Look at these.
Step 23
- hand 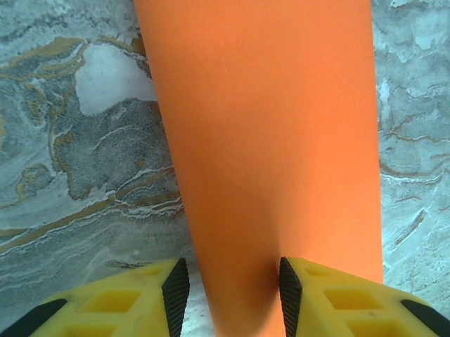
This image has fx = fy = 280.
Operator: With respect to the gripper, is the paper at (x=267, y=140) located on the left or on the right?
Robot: right
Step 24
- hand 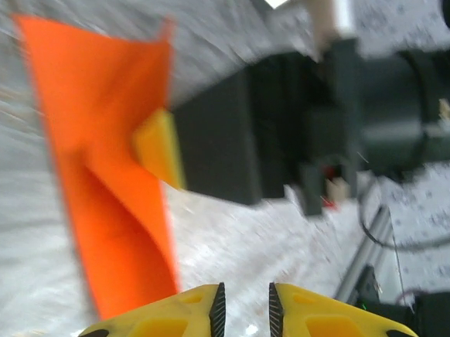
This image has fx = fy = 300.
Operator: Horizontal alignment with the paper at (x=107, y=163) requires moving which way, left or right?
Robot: left
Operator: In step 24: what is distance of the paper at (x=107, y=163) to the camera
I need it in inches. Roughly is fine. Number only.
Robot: 6
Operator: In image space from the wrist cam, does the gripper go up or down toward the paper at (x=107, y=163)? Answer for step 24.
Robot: up
